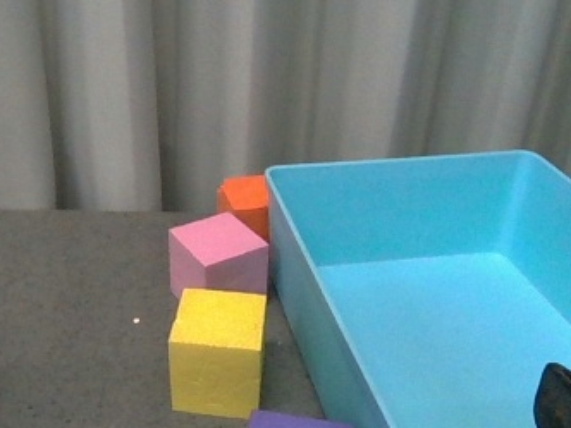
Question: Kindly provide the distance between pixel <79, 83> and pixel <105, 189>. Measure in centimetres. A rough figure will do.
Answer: About 12 centimetres apart.

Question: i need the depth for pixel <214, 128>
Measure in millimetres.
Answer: Roughly 706 millimetres from the viewpoint.

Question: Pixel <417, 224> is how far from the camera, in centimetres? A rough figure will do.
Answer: Estimated at 64 centimetres.

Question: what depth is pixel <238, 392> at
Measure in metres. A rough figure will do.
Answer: Its depth is about 0.45 metres.

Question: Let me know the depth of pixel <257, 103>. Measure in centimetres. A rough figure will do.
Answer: Maybe 68 centimetres.

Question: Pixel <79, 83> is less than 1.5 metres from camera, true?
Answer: yes

